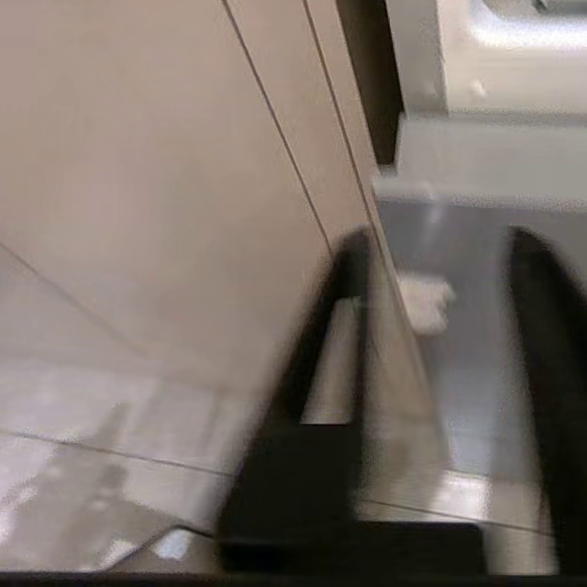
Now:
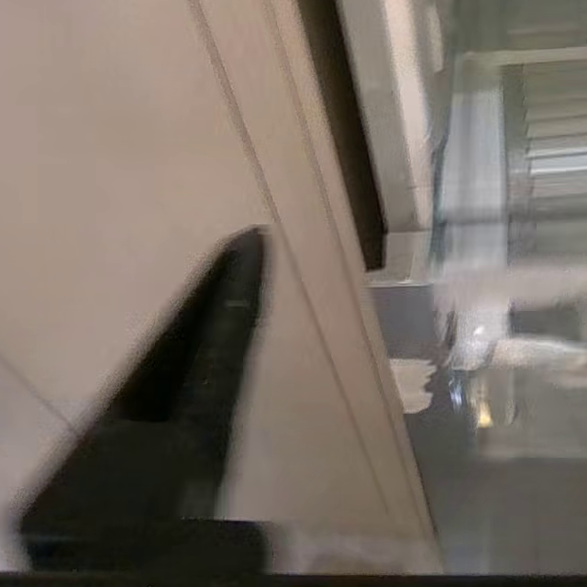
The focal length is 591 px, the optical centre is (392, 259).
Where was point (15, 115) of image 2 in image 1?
out of view
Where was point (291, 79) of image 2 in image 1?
out of view
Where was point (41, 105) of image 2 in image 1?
out of view
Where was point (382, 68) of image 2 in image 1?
out of view
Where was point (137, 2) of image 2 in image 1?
out of view
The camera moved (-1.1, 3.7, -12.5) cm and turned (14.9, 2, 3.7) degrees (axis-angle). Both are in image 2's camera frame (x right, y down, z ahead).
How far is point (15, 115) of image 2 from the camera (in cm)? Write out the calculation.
Same point in image 1: out of view, so can't triangulate
Depth ≈ 42.9 cm
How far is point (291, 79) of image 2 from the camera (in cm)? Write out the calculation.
Same point in image 1: out of view, so can't triangulate
Depth ≈ 39.7 cm
